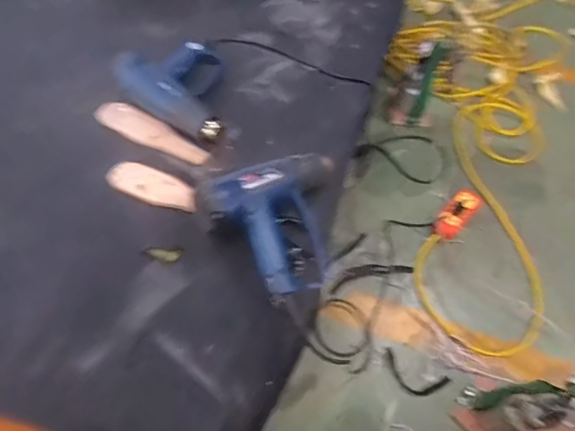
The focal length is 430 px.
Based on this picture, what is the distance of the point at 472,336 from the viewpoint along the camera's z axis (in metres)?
0.966

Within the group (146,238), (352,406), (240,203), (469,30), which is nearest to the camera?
(240,203)

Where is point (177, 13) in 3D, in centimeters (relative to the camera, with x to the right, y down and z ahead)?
(-28.5, -52.3, 111.8)

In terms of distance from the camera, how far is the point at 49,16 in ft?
3.372

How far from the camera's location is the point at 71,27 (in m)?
1.033

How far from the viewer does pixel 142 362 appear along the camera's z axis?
566 millimetres

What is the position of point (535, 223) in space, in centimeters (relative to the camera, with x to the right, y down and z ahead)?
(72.2, 2.4, 128.4)

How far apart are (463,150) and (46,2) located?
1.172 m

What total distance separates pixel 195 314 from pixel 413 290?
587 millimetres

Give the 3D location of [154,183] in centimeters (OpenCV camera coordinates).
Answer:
(-22.1, -5.3, 71.6)

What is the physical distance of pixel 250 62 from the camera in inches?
38.53

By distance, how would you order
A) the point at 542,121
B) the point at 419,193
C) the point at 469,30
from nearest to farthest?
1. the point at 419,193
2. the point at 542,121
3. the point at 469,30

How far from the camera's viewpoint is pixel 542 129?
137.2 centimetres

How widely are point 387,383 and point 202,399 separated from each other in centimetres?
48.2

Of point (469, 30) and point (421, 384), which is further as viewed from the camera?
point (469, 30)

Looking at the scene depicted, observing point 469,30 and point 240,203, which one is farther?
point 469,30

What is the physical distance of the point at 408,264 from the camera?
1065 millimetres

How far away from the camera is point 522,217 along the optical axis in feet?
4.216

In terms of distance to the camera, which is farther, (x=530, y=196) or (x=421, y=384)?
(x=530, y=196)

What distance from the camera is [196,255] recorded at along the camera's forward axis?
2.140ft

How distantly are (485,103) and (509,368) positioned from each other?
2.615 feet

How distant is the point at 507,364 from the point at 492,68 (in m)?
1.005

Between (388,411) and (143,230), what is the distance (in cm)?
59.0
